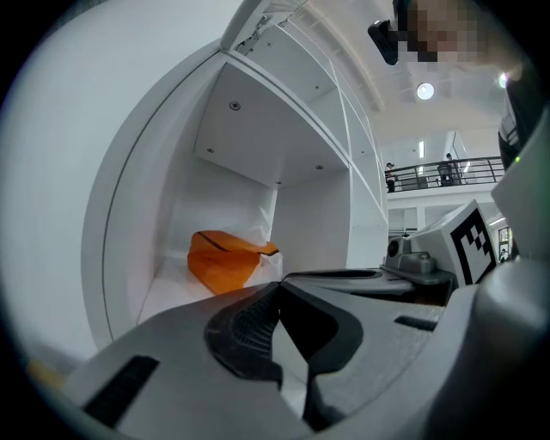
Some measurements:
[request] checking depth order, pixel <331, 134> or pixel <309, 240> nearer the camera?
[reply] pixel <331, 134>
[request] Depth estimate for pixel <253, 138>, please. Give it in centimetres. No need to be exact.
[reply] 19 centimetres
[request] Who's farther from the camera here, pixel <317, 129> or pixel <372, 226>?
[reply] pixel <372, 226>
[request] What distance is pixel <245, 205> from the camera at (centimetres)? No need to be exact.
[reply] 35 centimetres
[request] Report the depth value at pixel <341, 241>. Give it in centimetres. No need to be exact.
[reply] 21 centimetres
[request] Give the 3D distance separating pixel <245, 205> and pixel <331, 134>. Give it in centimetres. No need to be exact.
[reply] 27 centimetres
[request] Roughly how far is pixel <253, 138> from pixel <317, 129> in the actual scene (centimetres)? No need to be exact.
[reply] 10 centimetres
